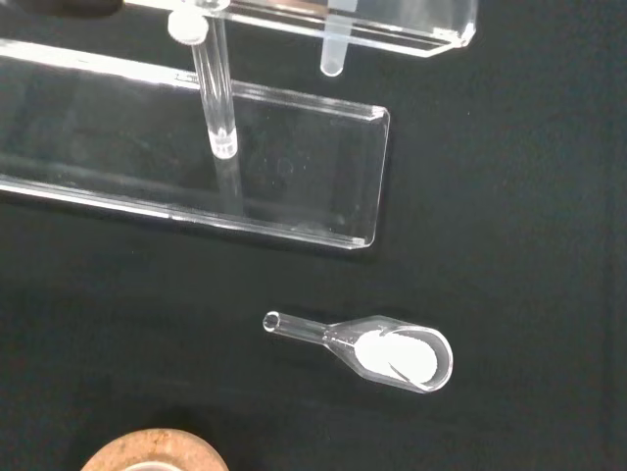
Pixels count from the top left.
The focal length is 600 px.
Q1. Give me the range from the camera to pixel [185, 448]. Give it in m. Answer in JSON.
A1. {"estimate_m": 0.291}

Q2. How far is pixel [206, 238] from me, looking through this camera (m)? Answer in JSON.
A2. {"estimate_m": 0.355}

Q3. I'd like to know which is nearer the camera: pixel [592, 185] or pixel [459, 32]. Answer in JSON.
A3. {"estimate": "pixel [459, 32]"}

